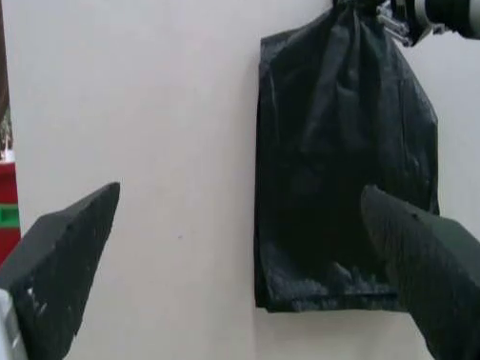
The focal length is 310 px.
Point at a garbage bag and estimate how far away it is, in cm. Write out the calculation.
Pixel: (346, 118)
Edge pixels: (257, 149), (436, 149)
Apparent size = 436 - 257 = 179 px
Real size ≈ 29.6 cm
Depth = focal length × real size / apparent size = 310 × 29.6 / 179 = 51.3 cm
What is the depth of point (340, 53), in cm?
47.6
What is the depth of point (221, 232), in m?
0.550
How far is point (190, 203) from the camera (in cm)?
54.2
